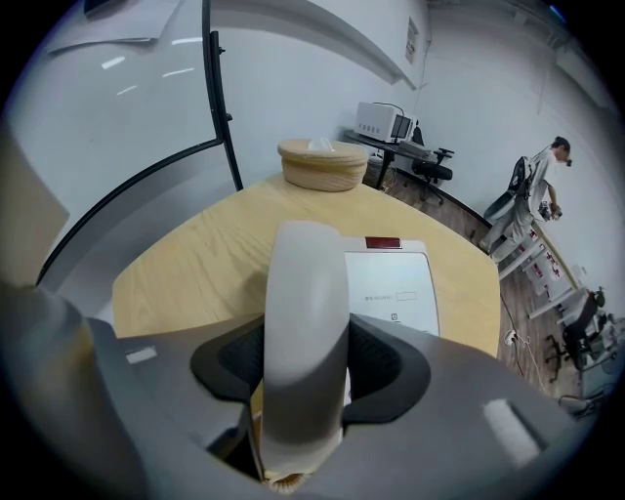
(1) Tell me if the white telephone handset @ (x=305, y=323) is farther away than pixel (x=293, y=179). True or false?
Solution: False
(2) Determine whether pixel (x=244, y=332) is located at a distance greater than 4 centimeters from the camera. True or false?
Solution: True
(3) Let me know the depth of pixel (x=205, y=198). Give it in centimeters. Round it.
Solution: Close to 61 centimeters.
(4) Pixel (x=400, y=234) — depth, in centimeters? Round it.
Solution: Around 25 centimeters.
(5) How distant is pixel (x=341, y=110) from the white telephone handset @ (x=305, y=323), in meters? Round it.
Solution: 1.42 meters or so.
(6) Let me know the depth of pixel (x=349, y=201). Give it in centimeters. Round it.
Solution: About 30 centimeters.
